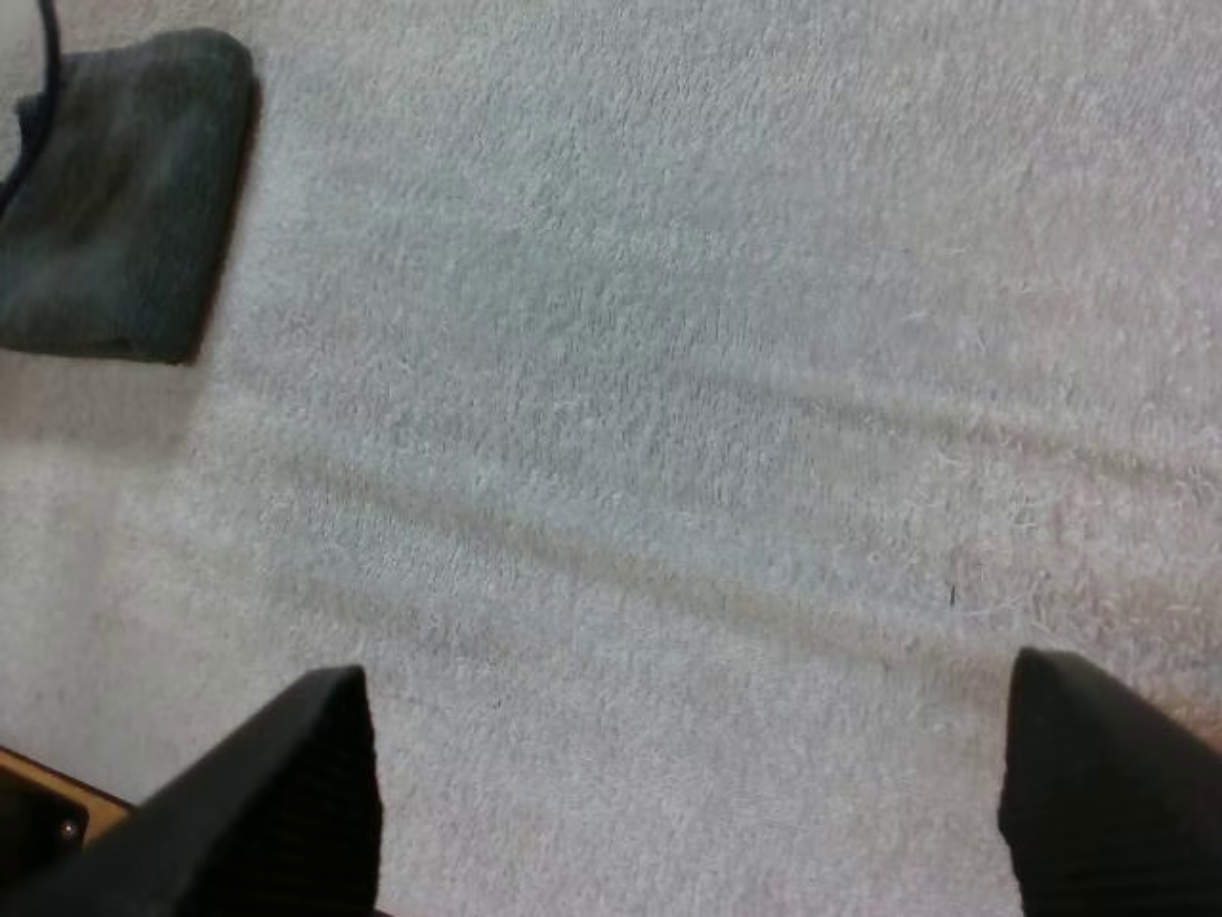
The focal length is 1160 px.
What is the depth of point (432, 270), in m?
0.457
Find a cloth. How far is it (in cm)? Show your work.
Location: (111, 230)
Endpoints: (91, 356), (146, 42)
Span in the image = sqrt((146 - 91)^2 + (356 - 42)^2) = 319 px
Physical span ≈ 14.4 cm
Distance = focal length * physical span / span in the image = 1160 * 14.4 / 319 = 52.4 cm
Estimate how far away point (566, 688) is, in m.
0.401
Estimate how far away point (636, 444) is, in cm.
40.3
